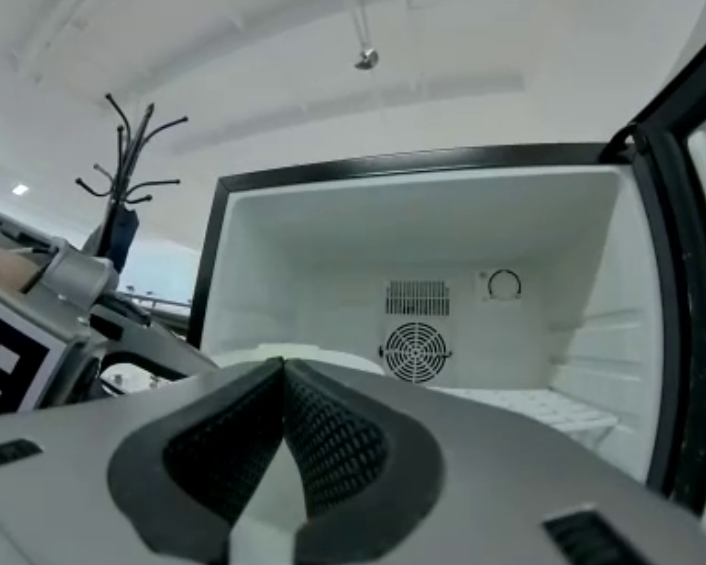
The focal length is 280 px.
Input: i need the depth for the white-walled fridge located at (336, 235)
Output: About 16.2 in.
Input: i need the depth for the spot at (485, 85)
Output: About 142.0 in.
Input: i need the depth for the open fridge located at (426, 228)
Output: About 15.1 in.
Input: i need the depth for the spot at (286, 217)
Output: About 13.8 in.
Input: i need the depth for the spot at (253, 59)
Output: About 115.2 in.
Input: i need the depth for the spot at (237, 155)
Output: About 202.3 in.
